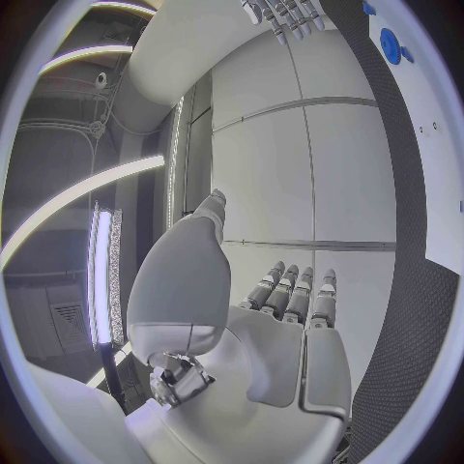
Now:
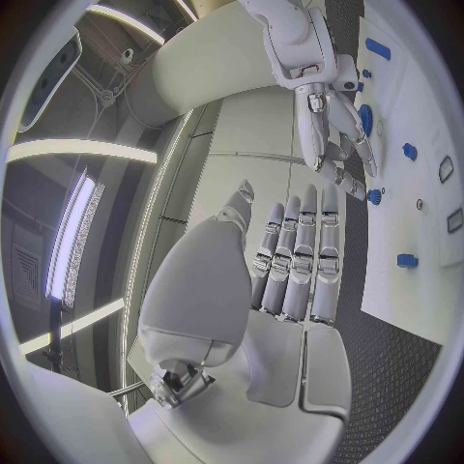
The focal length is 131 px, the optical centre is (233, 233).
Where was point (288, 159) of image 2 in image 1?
[299, 104]
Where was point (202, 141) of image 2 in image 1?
[202, 122]
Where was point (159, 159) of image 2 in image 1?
[165, 159]
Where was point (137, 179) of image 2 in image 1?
[151, 187]
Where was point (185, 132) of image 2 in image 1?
[182, 122]
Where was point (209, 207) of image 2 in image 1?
[230, 184]
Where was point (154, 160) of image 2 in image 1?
[161, 163]
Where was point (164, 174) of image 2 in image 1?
[175, 171]
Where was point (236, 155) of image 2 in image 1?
[242, 120]
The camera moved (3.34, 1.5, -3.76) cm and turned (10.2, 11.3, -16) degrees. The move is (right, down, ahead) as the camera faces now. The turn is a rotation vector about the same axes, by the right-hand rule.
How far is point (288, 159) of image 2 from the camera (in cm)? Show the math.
In image 1: (299, 104)
Lens distortion: too large to triangulate
Depth by eye ≈ 75.9 cm
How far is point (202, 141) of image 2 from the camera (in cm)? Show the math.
In image 1: (202, 122)
Lens distortion: too large to triangulate
Depth by eye ≈ 126.3 cm
